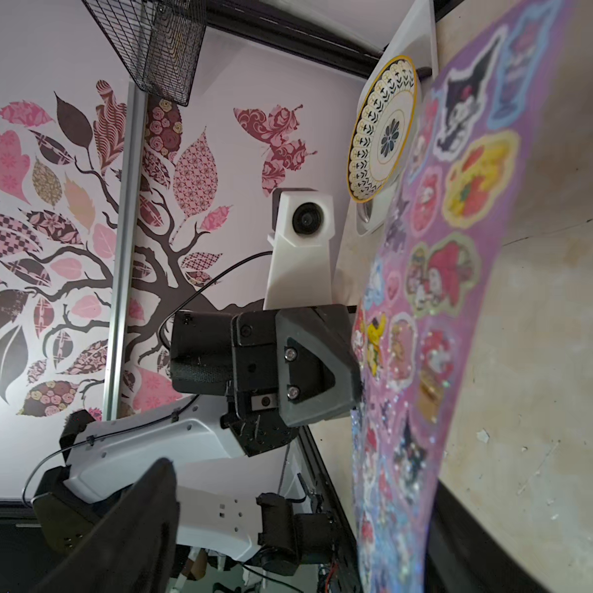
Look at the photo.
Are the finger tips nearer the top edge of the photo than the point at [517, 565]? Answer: Yes.
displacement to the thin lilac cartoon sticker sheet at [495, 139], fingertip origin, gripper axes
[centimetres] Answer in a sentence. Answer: For the jaws to reach the thin lilac cartoon sticker sheet, they need to travel 3.9 centimetres to the right, 8.3 centimetres up and 0.4 centimetres forward.
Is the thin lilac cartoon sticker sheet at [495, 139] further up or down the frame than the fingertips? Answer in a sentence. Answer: In the frame, the thin lilac cartoon sticker sheet at [495, 139] appears further up.
